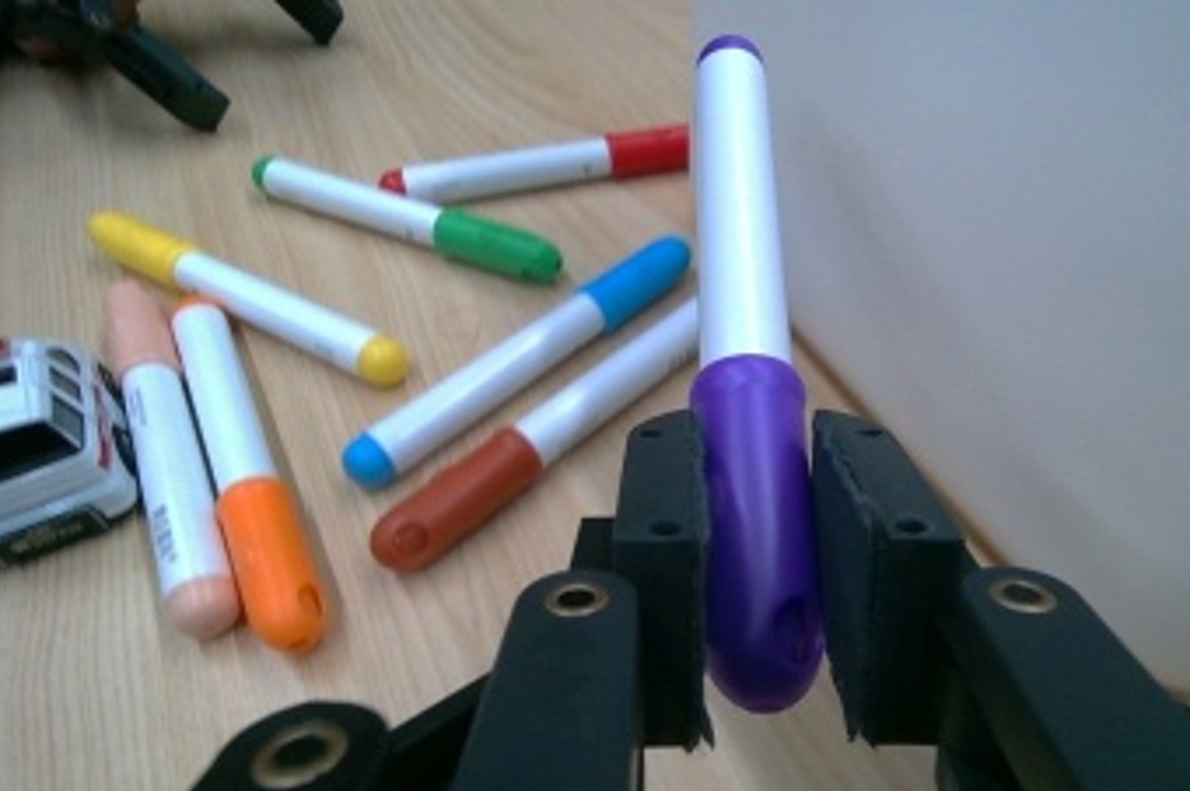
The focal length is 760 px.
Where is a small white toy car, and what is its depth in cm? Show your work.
Pixel: (22, 449)
Opposite edges: (45, 341), (45, 551)
Span in the image = 551 - 341 = 210 px
True span ≈ 5.3 cm
Distance from the camera = focal length · true span / span in the image = 760 · 5.3 / 210 = 19.2 cm
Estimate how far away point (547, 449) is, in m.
0.206
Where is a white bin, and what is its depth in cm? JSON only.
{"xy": [1142, 299], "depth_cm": 13.2}
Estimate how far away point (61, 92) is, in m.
0.344
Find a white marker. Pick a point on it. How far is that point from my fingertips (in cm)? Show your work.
Where the fingertips would meet: at (751, 465), depth ≈ 11.2 cm
White marker: at (747, 330), depth ≈ 12.7 cm
Forward = object depth - fingertip depth = 12.7 - 11.2 = 1.5 cm
Right of the fingertips ≈ 0.0 cm
Down from the fingertips ≈ -2.2 cm
Total distance = √(forward² + right² + down²) = √(1.5² + 0.0² + (-2.2)²) = 2.7 cm
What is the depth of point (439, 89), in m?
0.364
